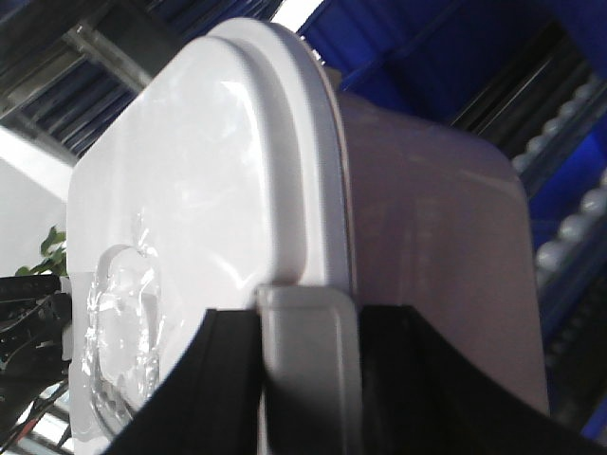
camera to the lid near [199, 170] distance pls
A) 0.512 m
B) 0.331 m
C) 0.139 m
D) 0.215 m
C
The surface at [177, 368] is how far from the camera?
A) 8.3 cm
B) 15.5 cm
A
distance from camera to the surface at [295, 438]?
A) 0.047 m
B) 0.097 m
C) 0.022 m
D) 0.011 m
B
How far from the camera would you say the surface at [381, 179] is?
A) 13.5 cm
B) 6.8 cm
A
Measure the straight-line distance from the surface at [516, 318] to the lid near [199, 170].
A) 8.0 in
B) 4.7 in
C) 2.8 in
B
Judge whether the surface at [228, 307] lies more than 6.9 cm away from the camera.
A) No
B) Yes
B
